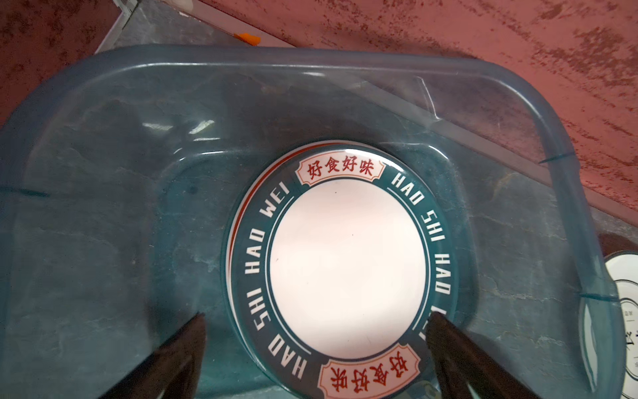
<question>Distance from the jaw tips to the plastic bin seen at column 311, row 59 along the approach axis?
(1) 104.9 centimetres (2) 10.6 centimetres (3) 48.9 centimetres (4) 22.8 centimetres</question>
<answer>(2) 10.6 centimetres</answer>
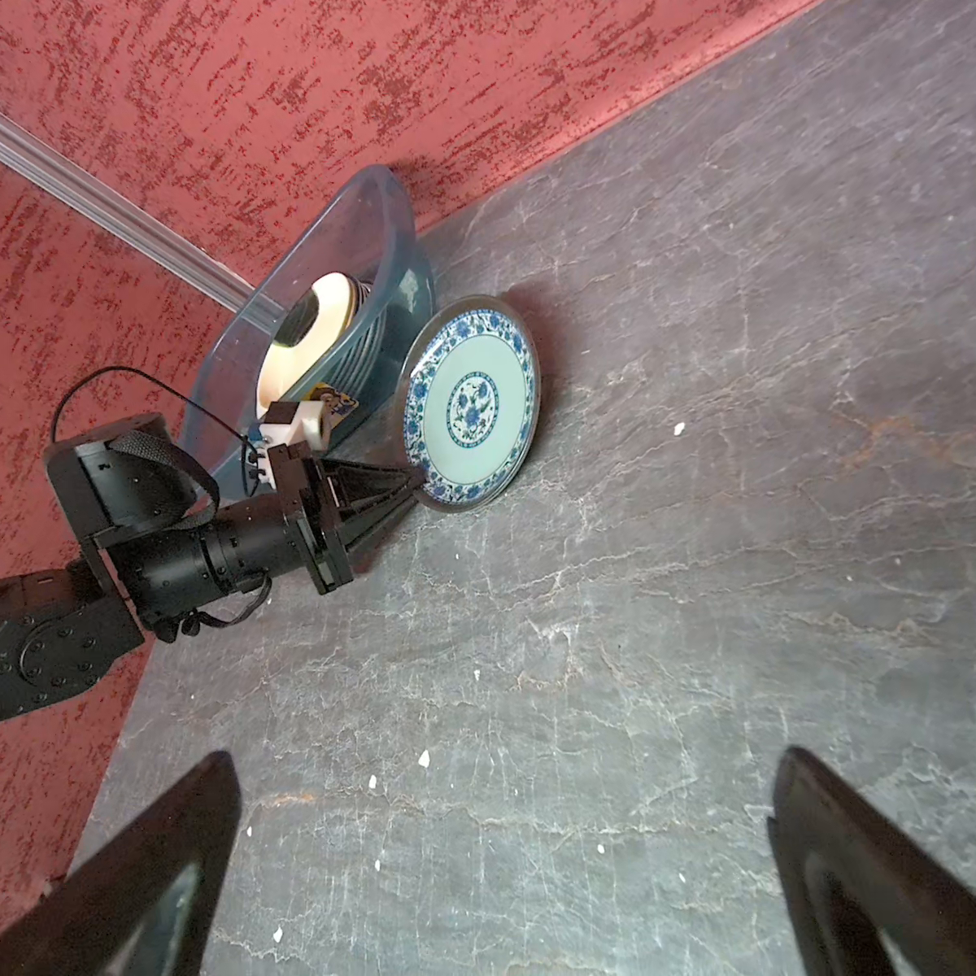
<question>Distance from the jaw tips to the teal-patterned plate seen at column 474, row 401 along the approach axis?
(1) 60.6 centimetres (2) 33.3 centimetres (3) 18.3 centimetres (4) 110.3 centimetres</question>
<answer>(2) 33.3 centimetres</answer>
